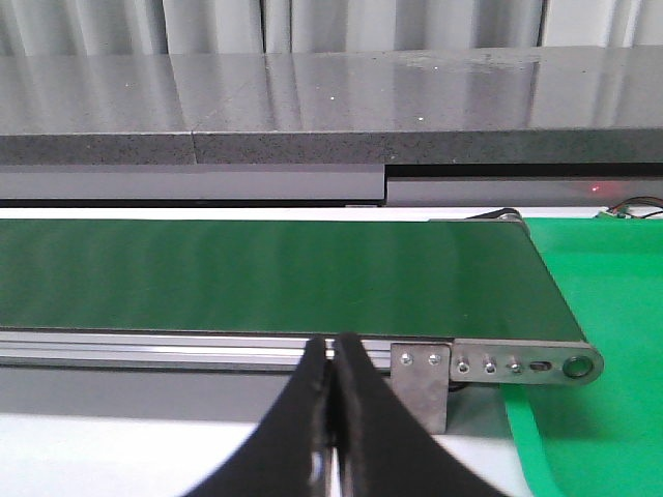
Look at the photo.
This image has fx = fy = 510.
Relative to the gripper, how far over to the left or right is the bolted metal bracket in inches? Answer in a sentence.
The left/right displacement of the bolted metal bracket relative to the tool tip is 2 in to the right.
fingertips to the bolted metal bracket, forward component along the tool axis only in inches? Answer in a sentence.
In the gripper's forward direction, the gap from the tips to the bolted metal bracket measures 6 in.
